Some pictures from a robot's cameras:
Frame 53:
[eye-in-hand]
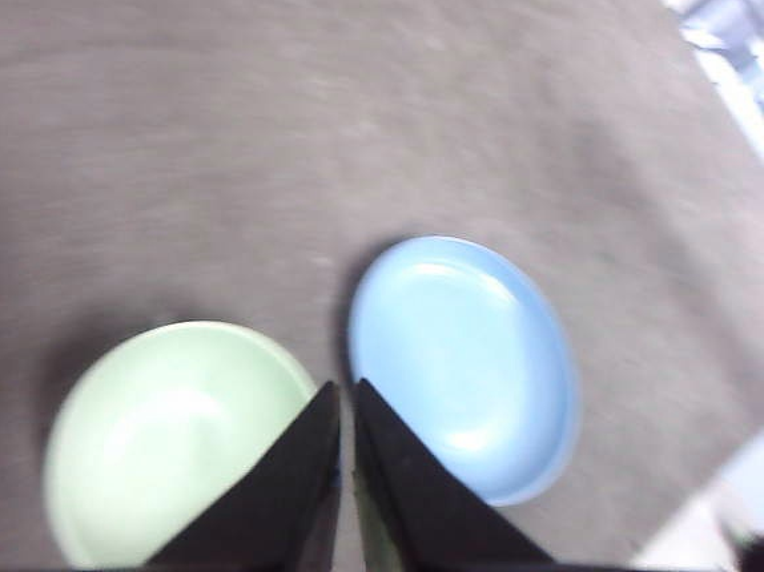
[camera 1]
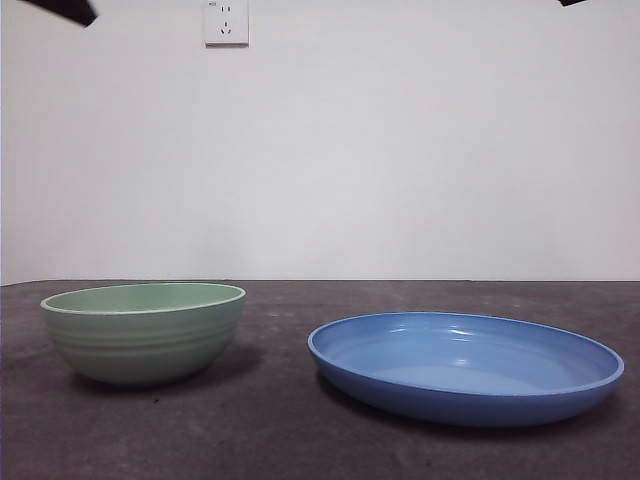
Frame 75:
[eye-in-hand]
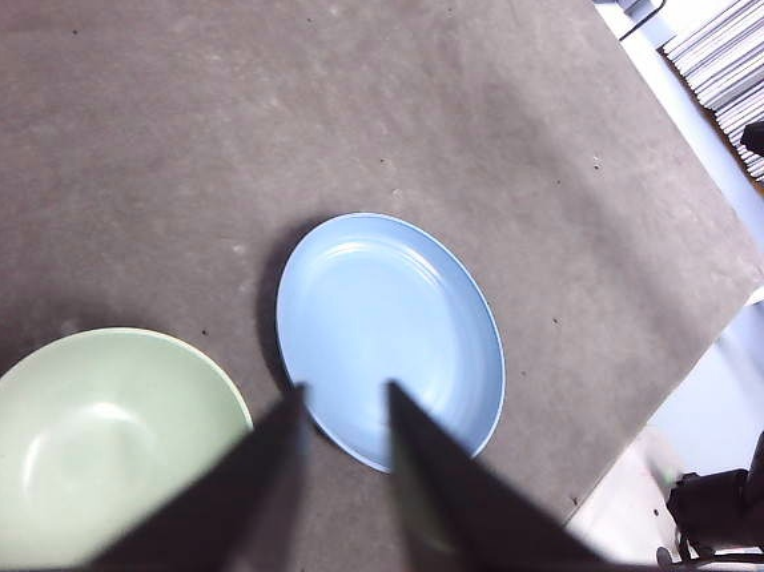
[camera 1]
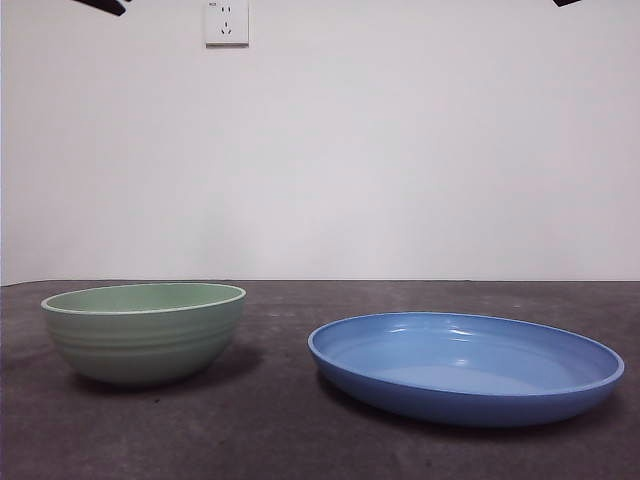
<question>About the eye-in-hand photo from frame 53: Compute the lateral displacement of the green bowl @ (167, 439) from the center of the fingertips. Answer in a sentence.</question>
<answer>The horizontal offset in the image from the tool tip to the green bowl @ (167, 439) is 105 mm to the left.</answer>
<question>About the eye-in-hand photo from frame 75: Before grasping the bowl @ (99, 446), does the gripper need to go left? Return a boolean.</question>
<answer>True</answer>
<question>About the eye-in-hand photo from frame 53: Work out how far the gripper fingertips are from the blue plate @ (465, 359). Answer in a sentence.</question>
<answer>From the fingertips, the distance to the blue plate @ (465, 359) comes to 360 mm.</answer>
